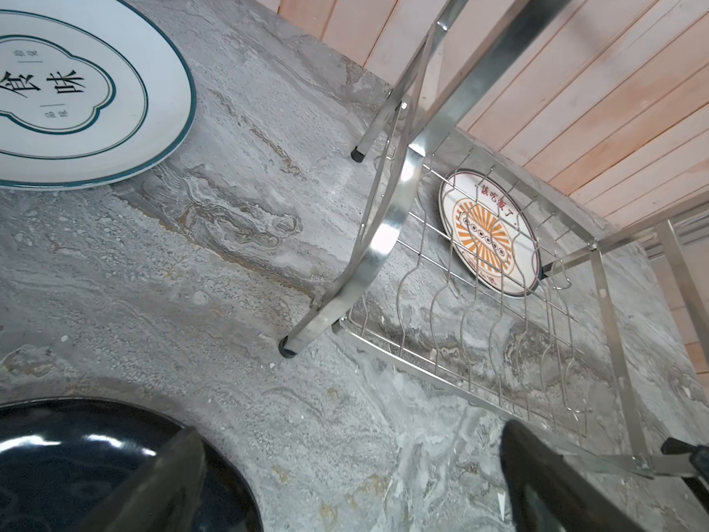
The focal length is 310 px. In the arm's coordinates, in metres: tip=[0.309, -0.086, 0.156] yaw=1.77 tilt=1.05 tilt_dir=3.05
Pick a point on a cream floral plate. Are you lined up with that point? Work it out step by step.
Cream floral plate: at (484, 222)
Where the gripper would land, going straight down: (250, 448)
Gap right in the picture ≈ 0.279 m
Gap up in the picture ≈ 0.254 m
Picture right, in the arm's axes = (cos(yaw), sin(yaw)) = (cos(1.77), sin(1.77)) = (-0.198, 0.980)
Picture up, in the arm's axes = (-sin(yaw), cos(yaw)) = (-0.980, -0.198)
Move = gap right * picture right + gap up * picture up = 0.279 * (-0.198, 0.980) + 0.254 * (-0.980, -0.198) = (-0.304, 0.223) m
New position = tip + move = (0.309, -0.086) + (-0.304, 0.223) = (0.005, 0.137) m
Distance to move = sqrt((-0.304)^2 + 0.223^2) = 0.377 m
Lined up (within 0.02 m)? 0.377 >= 0.02, so no
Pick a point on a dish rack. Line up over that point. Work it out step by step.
Dish rack: at (481, 343)
Where the gripper would land, going straight down: (250, 448)
Gap right in the picture ≈ 0.236 m
Gap up in the picture ≈ 0.093 m
Picture right, in the arm's axes = (cos(yaw), sin(yaw)) = (cos(1.77), sin(1.77)) = (-0.198, 0.980)
Picture up, in the arm's axes = (-sin(yaw), cos(yaw)) = (-0.980, -0.198)
Move = gap right * picture right + gap up * picture up = 0.236 * (-0.198, 0.980) + 0.093 * (-0.980, -0.198) = (-0.138, 0.213) m
New position = tip + move = (0.309, -0.086) + (-0.138, 0.213) = (0.171, 0.127) m
Distance to move = sqrt((-0.138)^2 + 0.213^2) = 0.254 m
Lined up before the move (within 0.02 m)? 0.254 >= 0.02, so no
